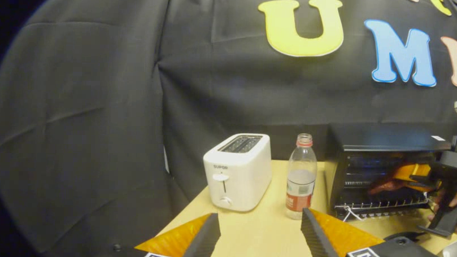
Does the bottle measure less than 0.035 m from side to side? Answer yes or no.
No

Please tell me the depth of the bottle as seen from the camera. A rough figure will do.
~0.36 m

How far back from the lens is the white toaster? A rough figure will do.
~0.39 m

